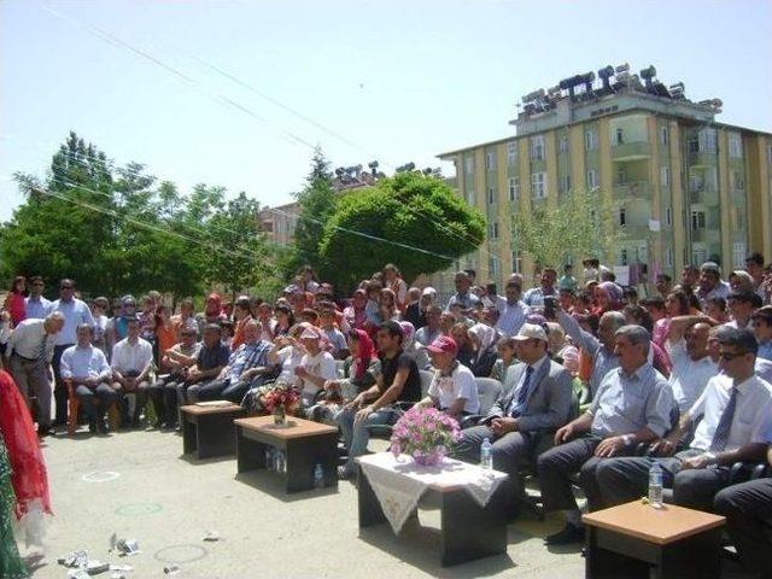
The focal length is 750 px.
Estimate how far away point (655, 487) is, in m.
4.523
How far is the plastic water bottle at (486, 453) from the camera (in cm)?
568.8
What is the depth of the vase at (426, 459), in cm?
564.1
